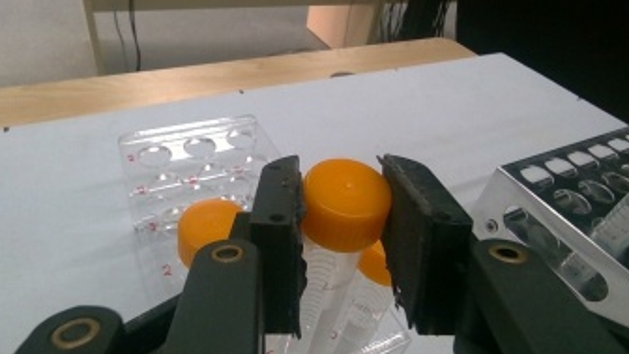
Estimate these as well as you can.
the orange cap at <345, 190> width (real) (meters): 0.02
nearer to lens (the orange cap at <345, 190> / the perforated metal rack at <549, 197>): orange cap
